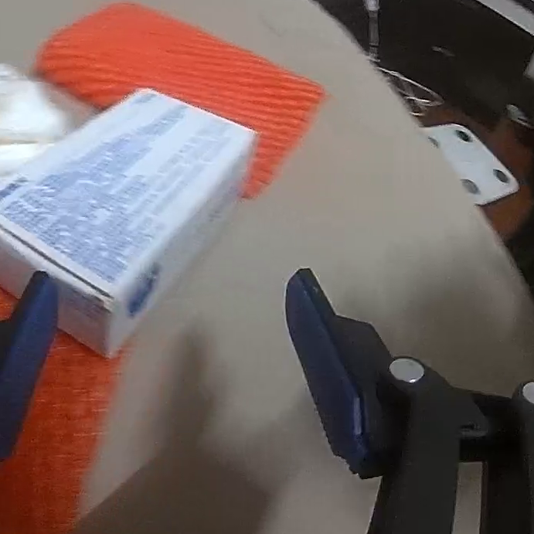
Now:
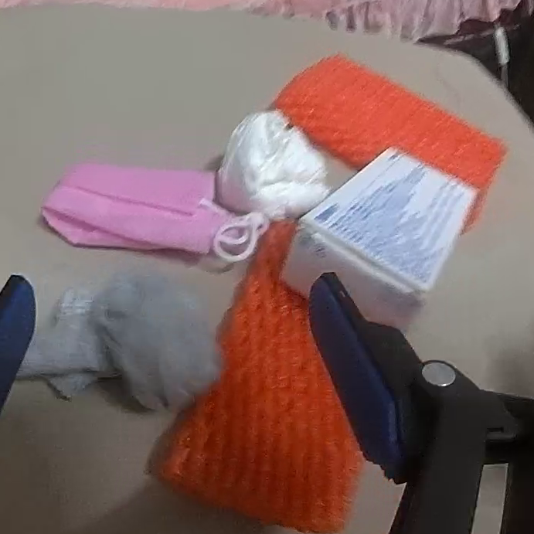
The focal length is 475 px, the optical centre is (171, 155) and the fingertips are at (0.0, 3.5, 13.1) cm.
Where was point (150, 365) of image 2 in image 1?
out of view
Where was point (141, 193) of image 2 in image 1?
out of view
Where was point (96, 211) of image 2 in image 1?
out of view
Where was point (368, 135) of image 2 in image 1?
[141, 84]
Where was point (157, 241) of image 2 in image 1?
out of view
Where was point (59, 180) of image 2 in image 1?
out of view
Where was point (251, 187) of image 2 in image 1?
out of view
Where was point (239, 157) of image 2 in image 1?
out of view
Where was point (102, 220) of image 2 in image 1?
out of view
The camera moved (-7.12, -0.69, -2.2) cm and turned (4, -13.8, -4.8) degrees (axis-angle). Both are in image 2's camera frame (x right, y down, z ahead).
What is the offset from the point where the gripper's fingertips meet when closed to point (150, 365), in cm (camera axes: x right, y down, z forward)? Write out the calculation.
In image 1: out of view, so can't triangulate
Depth by eye ~ 14.2 cm
Right of the camera ~ -0.7 cm
Down from the camera ~ 6.7 cm
From the fingertips = (right, down, depth) - fingertips = (-0.7, 6.7, 14.2) - (0.0, 3.5, 13.1) = (-0.7, 3.2, 1.1) cm
Between the fingers? no
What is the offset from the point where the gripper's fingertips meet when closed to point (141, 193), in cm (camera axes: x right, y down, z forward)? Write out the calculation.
In image 1: out of view, so can't triangulate
Depth by eye ~ 21.0 cm
Right of the camera = (x - centre x) * depth / focal length = (141 - 171) * 21.0 / 475 = -1.3 cm
Down from the camera = (y - centre y) * depth / focal length = (193 - 155) * 21.0 / 475 = 1.7 cm
From the fingertips = (right, down, depth) - fingertips = (-1.3, 1.7, 21.0) - (0.0, 3.5, 13.1) = (-1.3, -1.8, 7.9) cm
Between the fingers? no
